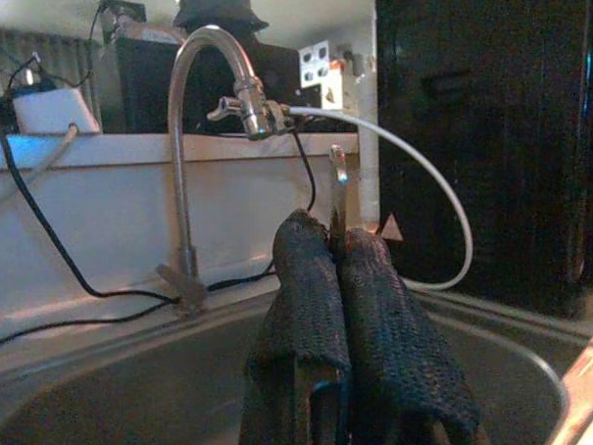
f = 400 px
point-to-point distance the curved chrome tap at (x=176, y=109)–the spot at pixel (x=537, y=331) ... 49cm
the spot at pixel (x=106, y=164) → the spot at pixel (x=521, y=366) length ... 52cm
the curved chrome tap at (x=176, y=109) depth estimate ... 47cm
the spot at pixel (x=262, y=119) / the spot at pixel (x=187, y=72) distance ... 15cm
